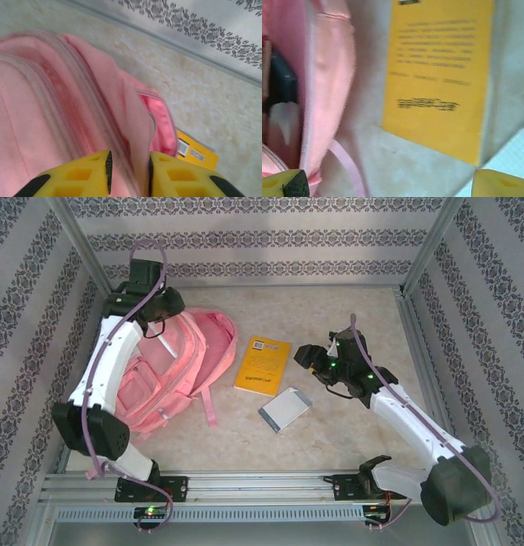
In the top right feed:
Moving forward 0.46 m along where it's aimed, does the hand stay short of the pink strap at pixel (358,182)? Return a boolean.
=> false
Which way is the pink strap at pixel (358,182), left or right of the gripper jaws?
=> left
